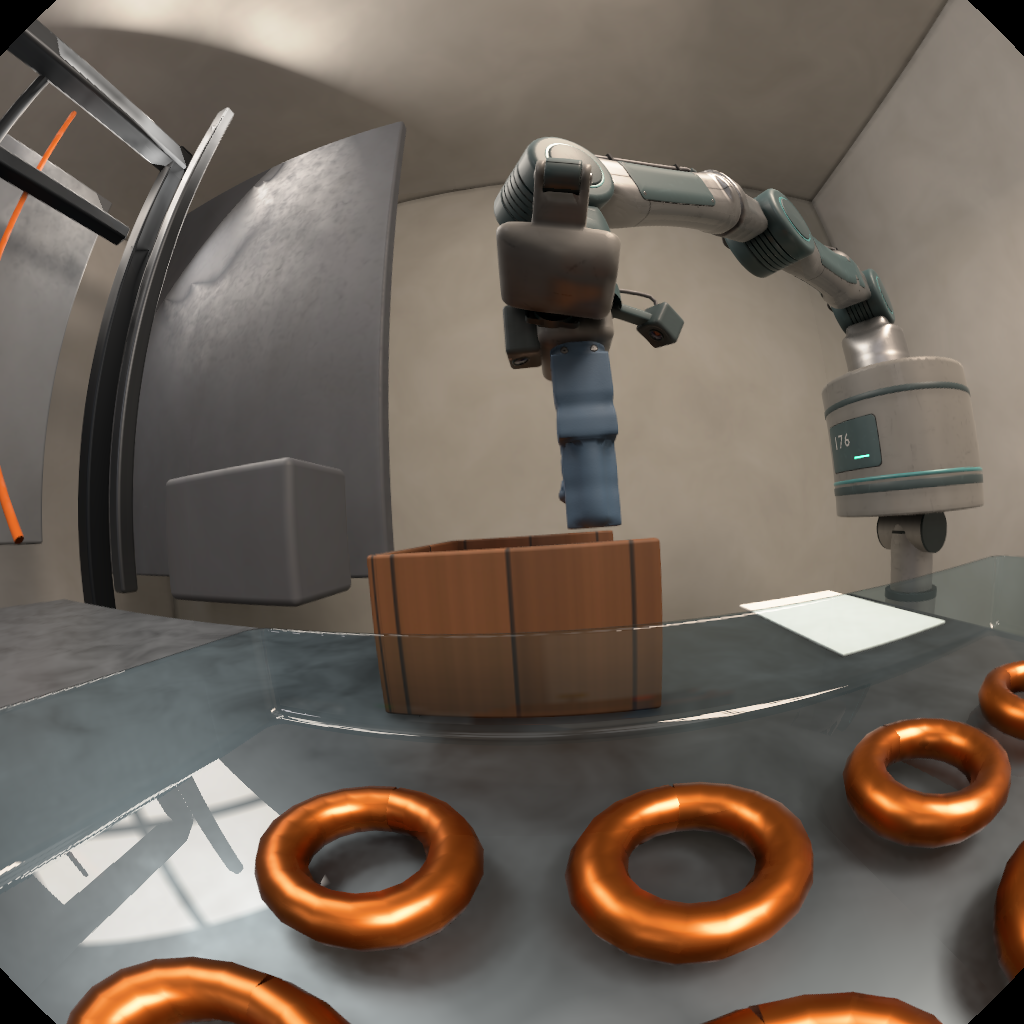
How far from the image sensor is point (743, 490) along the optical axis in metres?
1.497

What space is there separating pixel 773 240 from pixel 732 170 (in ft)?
6.307

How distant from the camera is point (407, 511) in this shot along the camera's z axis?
1644 mm

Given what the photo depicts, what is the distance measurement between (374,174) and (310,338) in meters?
0.598

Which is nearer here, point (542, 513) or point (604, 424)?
point (604, 424)

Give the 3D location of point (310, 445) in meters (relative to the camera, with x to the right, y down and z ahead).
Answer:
(-0.490, -0.162, 0.915)

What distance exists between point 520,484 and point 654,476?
0.526 meters

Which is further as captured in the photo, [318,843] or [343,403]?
[343,403]

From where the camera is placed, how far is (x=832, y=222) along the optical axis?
1.354 m

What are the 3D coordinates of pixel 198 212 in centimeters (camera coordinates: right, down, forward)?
(-129.0, -123.2, 102.5)

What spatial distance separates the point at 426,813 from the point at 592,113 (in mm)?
2123

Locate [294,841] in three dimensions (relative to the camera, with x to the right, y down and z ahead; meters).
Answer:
(-0.060, 0.090, 0.077)

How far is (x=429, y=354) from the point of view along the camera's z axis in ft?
5.414

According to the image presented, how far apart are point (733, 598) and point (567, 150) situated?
1657 millimetres

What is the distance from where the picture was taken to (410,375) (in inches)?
65.23

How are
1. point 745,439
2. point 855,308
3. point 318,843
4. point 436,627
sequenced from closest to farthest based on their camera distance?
point 318,843 < point 436,627 < point 855,308 < point 745,439

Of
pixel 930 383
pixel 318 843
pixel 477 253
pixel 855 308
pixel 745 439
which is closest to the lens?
pixel 318 843

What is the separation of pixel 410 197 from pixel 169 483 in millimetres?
1939

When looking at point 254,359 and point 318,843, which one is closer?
point 318,843

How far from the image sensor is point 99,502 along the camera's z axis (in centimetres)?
70.3

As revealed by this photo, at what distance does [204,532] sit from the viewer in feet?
1.786

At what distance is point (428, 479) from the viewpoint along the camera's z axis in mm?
1637

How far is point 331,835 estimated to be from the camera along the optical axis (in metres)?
0.090
